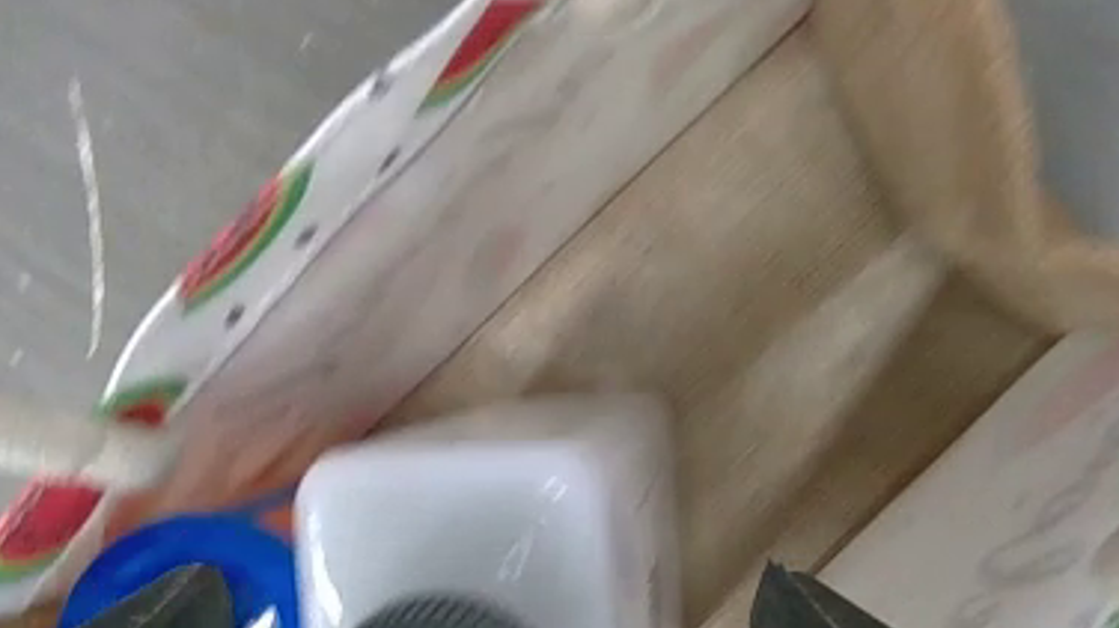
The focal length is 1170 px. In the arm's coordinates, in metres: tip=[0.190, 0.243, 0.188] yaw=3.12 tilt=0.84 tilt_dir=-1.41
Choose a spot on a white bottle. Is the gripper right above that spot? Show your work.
White bottle: at (492, 552)
Spot straight below the gripper: (498, 585)
Offset right in the picture ≈ -0.002 m
Offset up in the picture ≈ 0.004 m
Picture right, in the arm's axes = (cos(yaw), sin(yaw)) = (cos(3.12), sin(3.12)) = (-1.000, 0.022)
Picture up, in the arm's axes = (-sin(yaw), cos(yaw)) = (-0.022, -1.000)
Move = offset right × picture right + offset up × picture up = -0.002 × (-1.000, 0.022) + 0.004 × (-0.022, -1.000) = (0.002, -0.004) m
Goal = tip + move = (0.190, 0.243) + (0.002, -0.004) = (0.192, 0.239) m
Distance to move = √(0.002² + (-0.004)²) = 0.004 m
Lined up (within 0.02 m)? 0.004 < 0.02, so yes
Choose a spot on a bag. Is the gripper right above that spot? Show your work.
Bag: at (790, 230)
Spot straight below the gripper: (498, 585)
Offset right in the picture ≈ 0.043 m
Offset up in the picture ≈ 0.068 m
Picture right, in the arm's axes = (cos(yaw), sin(yaw)) = (cos(3.12), sin(3.12)) = (-1.000, 0.022)
Picture up, in the arm's axes = (-sin(yaw), cos(yaw)) = (-0.022, -1.000)
Move = offset right × picture right + offset up × picture up = 0.043 × (-1.000, 0.022) + 0.068 × (-0.022, -1.000) = (-0.044, -0.067) m
Goal = tip + move = (0.190, 0.243) + (-0.044, -0.067) = (0.146, 0.176) m
Distance to move = √((-0.044)² + (-0.067)²) = 0.080 m
Lined up (within 0.02 m)? 0.080 ≥ 0.02, so no
